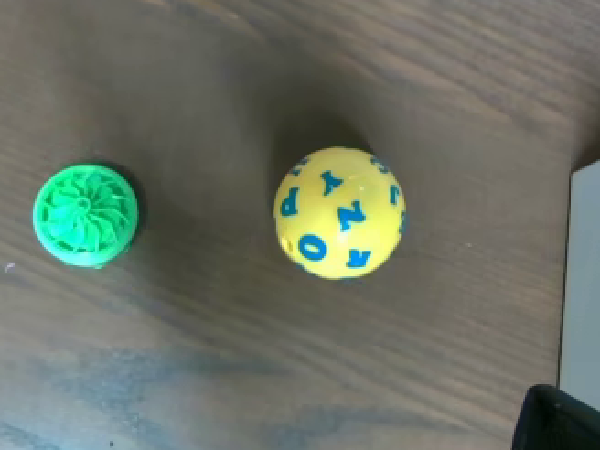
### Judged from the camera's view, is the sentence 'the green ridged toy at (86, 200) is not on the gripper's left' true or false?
false

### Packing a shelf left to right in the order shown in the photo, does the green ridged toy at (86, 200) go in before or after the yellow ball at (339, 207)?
before

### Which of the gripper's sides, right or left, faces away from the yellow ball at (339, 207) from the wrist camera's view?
left

